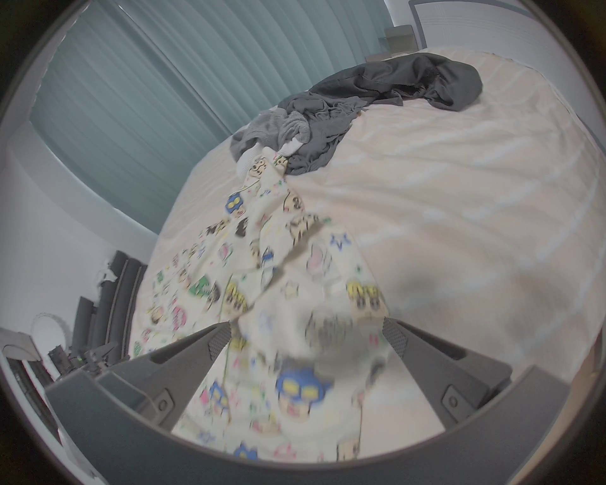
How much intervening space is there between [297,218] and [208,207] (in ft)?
1.206

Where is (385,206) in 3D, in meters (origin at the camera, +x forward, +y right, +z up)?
(0.176, 0.096, 0.041)

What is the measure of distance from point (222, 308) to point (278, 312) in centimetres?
8.3

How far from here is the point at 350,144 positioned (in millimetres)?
263

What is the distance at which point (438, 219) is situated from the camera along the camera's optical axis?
14.0 cm

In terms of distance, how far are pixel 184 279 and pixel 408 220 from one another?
40.6 centimetres

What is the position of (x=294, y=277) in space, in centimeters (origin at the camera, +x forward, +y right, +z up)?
(17.8, -0.9, -3.8)

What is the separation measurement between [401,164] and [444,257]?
5.55 inches

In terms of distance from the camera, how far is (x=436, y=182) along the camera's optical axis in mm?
158

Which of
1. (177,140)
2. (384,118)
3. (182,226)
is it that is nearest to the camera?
(384,118)

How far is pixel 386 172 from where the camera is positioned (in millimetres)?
195

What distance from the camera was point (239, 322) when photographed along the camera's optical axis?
177 mm

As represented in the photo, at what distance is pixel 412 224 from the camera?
152mm

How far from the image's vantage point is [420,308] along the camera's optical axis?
0.116 meters

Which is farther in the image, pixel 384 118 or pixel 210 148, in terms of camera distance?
pixel 210 148

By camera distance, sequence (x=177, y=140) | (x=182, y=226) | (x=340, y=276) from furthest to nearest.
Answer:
(x=177, y=140), (x=182, y=226), (x=340, y=276)

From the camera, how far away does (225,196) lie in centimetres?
41.6

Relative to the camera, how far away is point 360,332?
0.124 meters

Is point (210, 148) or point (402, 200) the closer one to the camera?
point (402, 200)

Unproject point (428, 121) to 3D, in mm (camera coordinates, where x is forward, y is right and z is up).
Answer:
(214, 236, 227)

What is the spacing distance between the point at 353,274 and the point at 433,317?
0.269 ft

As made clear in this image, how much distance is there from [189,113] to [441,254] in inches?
66.56

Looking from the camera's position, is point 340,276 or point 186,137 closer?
point 340,276
